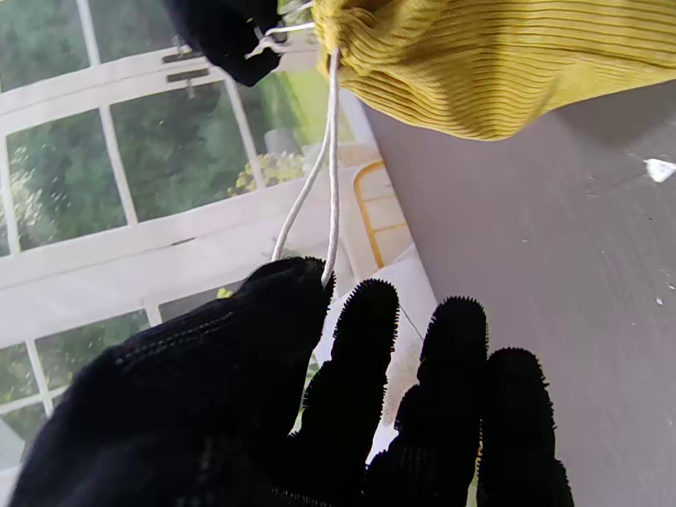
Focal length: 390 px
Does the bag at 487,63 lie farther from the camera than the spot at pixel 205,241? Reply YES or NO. NO
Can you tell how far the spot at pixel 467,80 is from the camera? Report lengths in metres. Around 0.239 metres
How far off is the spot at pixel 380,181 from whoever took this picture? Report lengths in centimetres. Around 66.5 centimetres
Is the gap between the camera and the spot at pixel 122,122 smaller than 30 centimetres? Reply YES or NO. NO
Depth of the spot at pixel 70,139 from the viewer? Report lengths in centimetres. Around 58.5 centimetres
